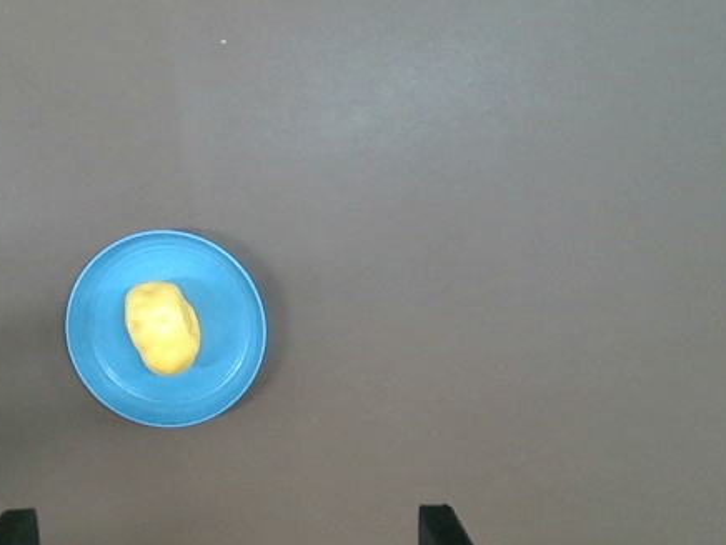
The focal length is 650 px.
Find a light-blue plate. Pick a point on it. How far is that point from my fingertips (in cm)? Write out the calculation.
Where the fingertips would meet: pixel (229, 517), depth ≈ 16.4 cm
Light-blue plate: pixel (210, 279), depth ≈ 63.2 cm
Ahead = object depth - fingertip depth = 63.2 - 16.4 = 46.8 cm
Right of the fingertips ≈ -4.9 cm
Down from the fingertips ≈ -6.3 cm
Straight-line distance = sqrt(ahead^2 + right^2 + down^2) = sqrt(46.8^2 + (-4.9)^2 + (-6.3)^2) = 47.5 cm
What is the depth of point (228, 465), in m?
0.672
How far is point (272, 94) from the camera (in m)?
0.613
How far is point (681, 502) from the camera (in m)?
0.665
